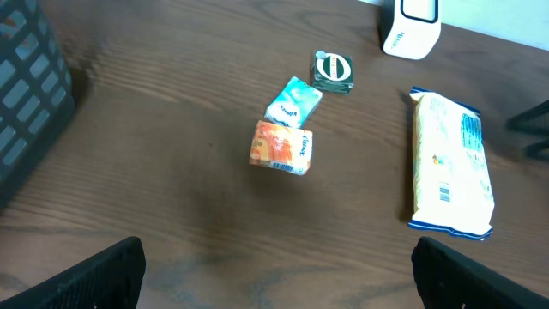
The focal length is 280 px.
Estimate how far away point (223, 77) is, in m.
0.41
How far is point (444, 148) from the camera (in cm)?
38.4
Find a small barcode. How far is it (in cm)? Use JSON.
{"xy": [286, 167], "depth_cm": 34.6}
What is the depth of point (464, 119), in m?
0.41
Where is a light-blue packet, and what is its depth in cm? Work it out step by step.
Position in the image: (294, 104)
Edge pixels: (279, 94), (308, 116)
Size in the image = √((308 − 279)² + (116 − 94)²) = 36 px
Actual size ≈ 4.9 cm
Distance from the camera = focal length × actual size / size in the image = 280 × 4.9 / 36 = 38.1 cm
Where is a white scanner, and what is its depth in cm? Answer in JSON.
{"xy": [410, 16], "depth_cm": 46.6}
